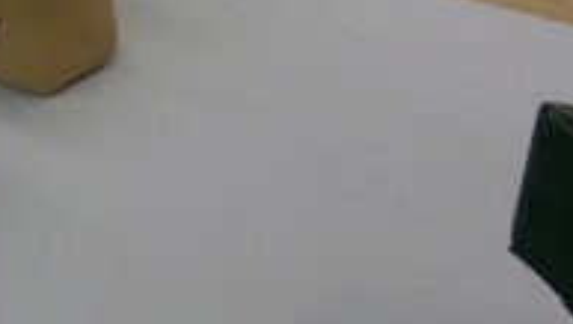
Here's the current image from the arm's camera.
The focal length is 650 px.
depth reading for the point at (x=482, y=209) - 0.248 m
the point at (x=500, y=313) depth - 0.210 m
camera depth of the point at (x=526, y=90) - 0.318 m
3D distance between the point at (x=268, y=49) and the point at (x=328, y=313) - 0.172 m
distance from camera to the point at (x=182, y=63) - 0.323 m
